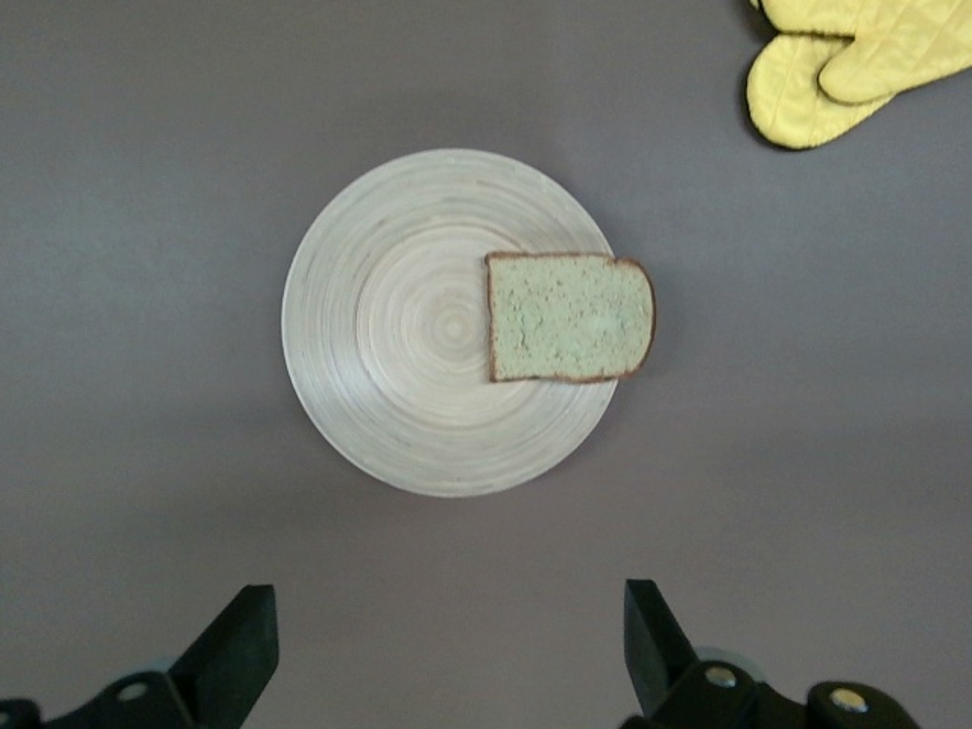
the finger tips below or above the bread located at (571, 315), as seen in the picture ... Below
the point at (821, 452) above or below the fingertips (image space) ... Above
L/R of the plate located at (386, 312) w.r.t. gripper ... Left
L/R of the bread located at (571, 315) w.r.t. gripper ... Right
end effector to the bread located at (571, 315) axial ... 13.6 in
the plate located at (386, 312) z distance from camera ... 21.3 in
